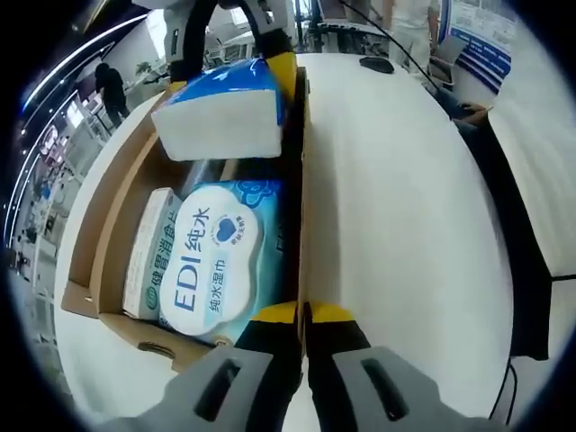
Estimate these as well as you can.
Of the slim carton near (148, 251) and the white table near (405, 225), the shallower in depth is the slim carton.
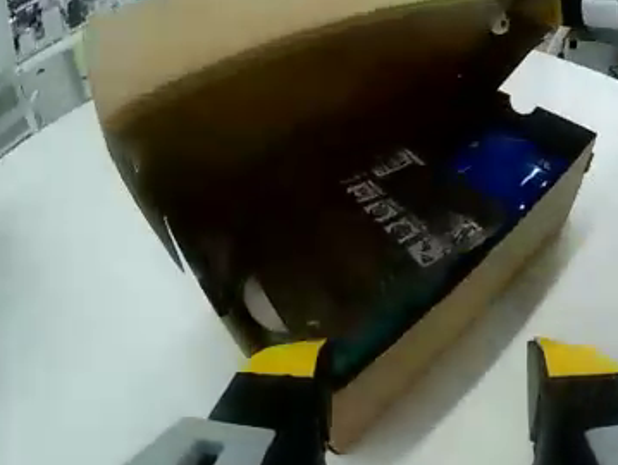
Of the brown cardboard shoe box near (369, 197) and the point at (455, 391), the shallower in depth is the point at (455, 391).
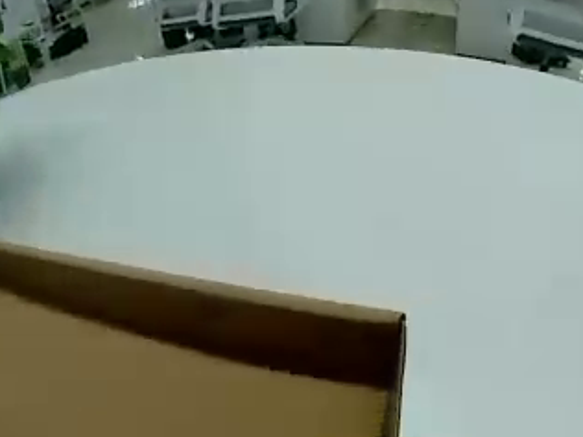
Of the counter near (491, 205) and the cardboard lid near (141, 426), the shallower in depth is the cardboard lid.
